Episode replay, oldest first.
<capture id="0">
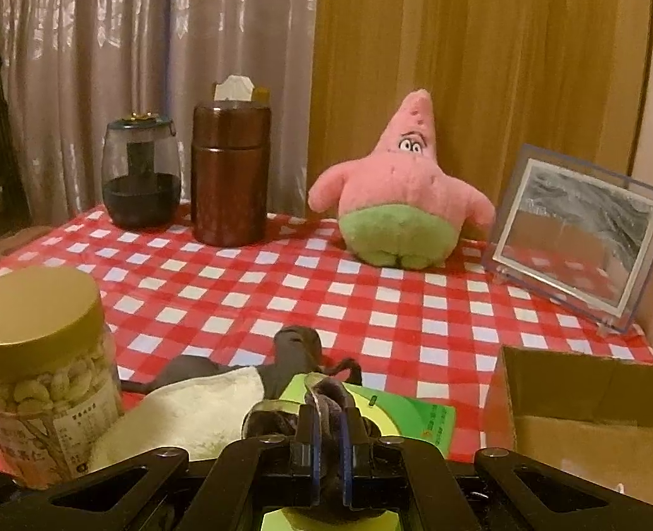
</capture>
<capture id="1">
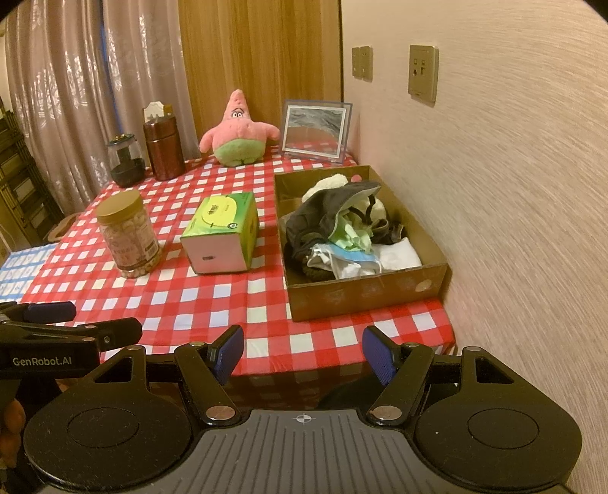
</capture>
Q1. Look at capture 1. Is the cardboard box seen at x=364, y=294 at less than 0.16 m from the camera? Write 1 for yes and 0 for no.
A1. 0

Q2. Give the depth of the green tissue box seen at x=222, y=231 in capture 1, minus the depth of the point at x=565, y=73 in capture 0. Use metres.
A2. -0.189 m

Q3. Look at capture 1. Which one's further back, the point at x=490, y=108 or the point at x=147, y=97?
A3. the point at x=147, y=97

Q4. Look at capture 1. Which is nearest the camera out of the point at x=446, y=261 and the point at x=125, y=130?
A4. the point at x=446, y=261

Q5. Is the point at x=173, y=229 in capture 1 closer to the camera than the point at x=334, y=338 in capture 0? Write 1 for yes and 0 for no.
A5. 0

